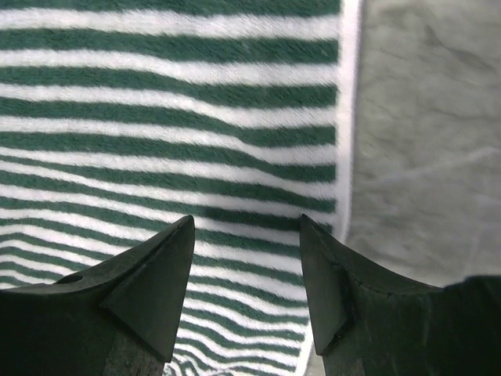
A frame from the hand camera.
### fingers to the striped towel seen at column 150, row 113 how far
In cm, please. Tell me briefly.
roughly 7.0cm

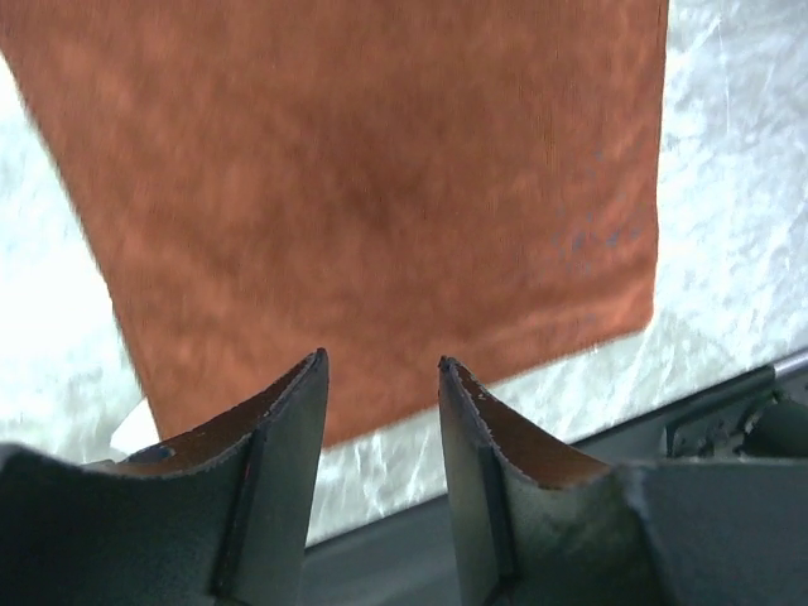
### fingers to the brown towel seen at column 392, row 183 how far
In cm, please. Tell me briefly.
roughly 11.9cm

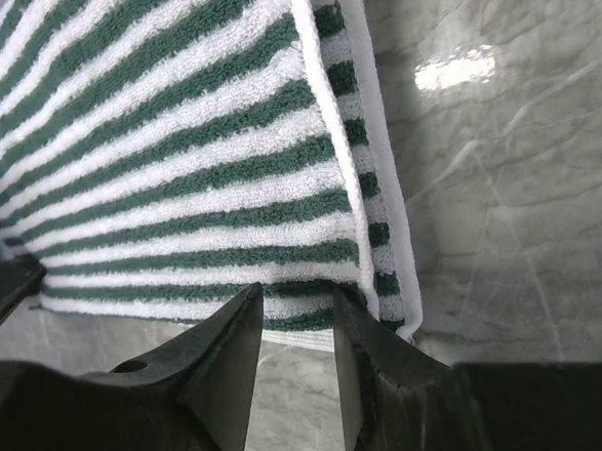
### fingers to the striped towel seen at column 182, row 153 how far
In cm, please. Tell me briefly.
roughly 7.8cm

